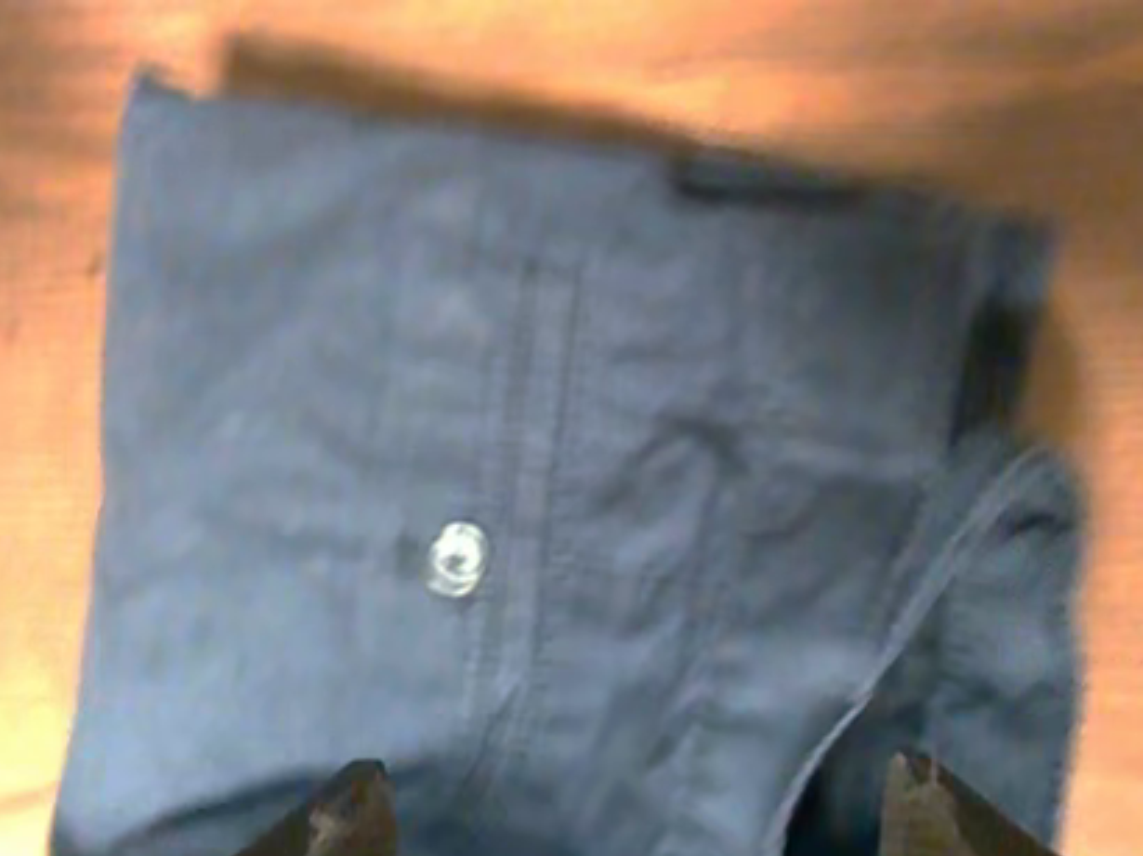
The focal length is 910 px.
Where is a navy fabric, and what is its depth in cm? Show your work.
Pixel: (453, 324)
Edges: (99, 528), (1068, 622)
Size in pixels = √((1068 - 99)² + (622 - 528)²) = 974 px
Real size ≈ 26.5 cm
Distance = focal length × real size / size in pixels = 910 × 26.5 / 974 = 24.8 cm
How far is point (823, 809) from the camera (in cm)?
22.6
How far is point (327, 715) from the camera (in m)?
0.250
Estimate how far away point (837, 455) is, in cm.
22.5
